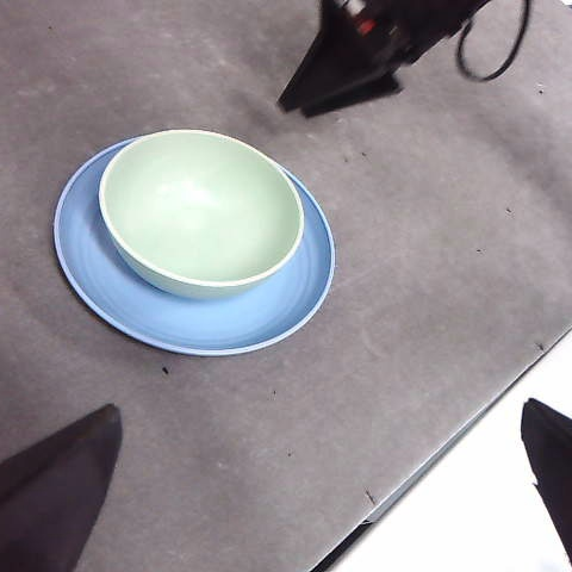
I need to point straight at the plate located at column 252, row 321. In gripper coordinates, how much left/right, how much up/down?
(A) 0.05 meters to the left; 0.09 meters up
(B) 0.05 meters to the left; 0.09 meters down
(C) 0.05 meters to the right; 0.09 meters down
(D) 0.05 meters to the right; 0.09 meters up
(B) 0.05 meters to the left; 0.09 meters down

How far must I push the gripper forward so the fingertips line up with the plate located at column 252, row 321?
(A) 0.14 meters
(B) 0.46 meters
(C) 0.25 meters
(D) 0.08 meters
(C) 0.25 meters

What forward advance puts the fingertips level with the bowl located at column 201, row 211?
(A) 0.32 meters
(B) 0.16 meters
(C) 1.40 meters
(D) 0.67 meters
(A) 0.32 meters

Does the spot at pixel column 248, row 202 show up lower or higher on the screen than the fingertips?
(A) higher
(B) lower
(A) higher

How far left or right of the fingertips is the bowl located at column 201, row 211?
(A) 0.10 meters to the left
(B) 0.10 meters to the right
(A) 0.10 meters to the left

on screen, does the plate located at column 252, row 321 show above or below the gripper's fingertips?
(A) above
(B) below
(A) above

